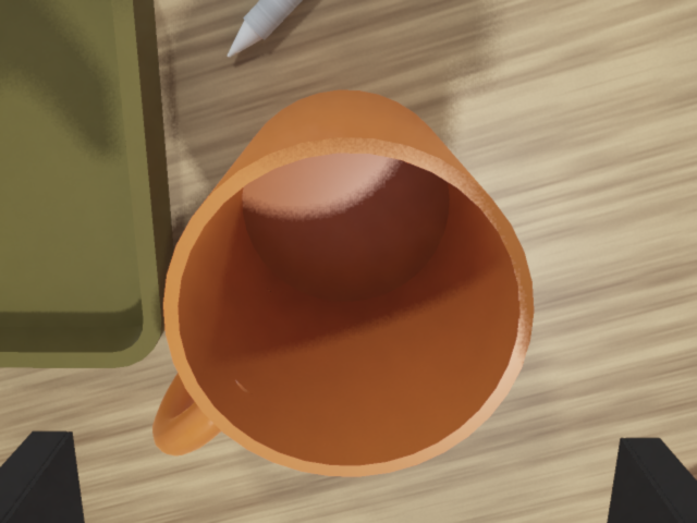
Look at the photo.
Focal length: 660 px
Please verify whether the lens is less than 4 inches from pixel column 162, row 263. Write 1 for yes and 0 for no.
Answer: 0
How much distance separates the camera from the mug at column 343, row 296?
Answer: 9.6 inches from the camera.
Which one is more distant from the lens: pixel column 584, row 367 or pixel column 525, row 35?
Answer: Pixel column 584, row 367 lies farther out.
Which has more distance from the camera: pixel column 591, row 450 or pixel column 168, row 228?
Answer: Probably pixel column 591, row 450.
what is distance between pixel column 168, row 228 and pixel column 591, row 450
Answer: About 7.4 inches apart.
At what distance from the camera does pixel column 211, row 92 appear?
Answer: 8.7 inches, roughly.
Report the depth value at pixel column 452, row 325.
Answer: Depth: 7.4 inches.
